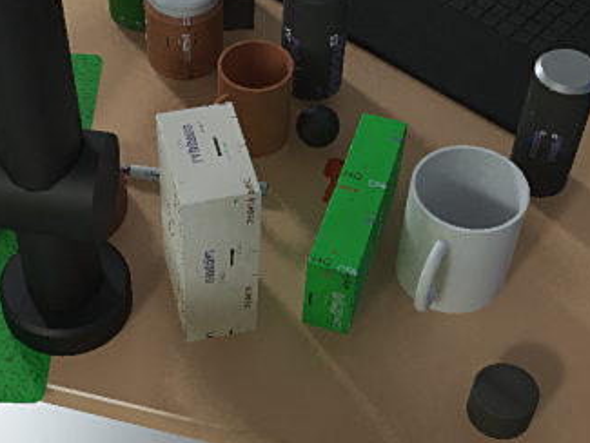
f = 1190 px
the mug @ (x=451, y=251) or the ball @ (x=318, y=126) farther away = The ball.
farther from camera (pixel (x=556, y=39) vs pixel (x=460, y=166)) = Pixel (x=556, y=39).
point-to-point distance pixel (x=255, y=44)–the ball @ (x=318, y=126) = 9 centimeters.
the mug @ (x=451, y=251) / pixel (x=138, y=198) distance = 29 centimeters.
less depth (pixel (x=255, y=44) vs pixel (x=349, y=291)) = Pixel (x=349, y=291).
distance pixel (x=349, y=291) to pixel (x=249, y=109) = 21 centimeters.
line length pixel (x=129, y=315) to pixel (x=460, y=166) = 30 centimeters.
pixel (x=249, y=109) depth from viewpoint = 105 centimeters.
